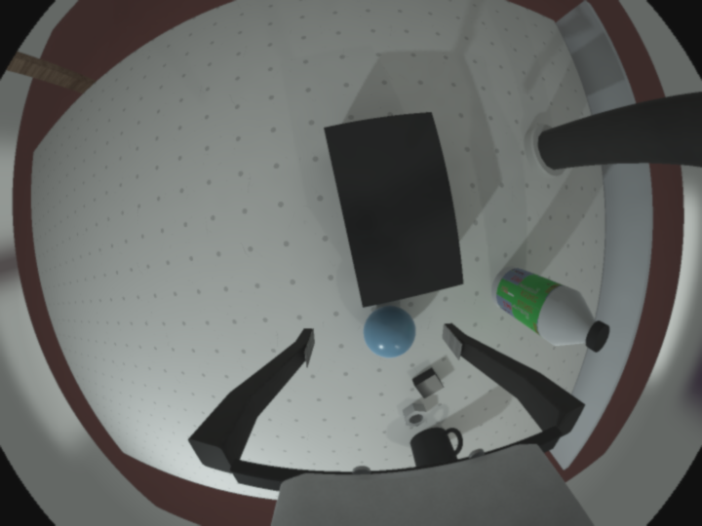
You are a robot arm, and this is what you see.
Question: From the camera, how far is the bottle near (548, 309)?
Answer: 203 millimeters from the camera.

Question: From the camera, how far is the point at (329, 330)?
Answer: 334 millimeters from the camera.

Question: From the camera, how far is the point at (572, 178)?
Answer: 290 millimeters from the camera.

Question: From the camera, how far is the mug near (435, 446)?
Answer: 332 millimeters from the camera.

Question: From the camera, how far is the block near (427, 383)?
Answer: 333 millimeters from the camera.

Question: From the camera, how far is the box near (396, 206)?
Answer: 225 millimeters from the camera.

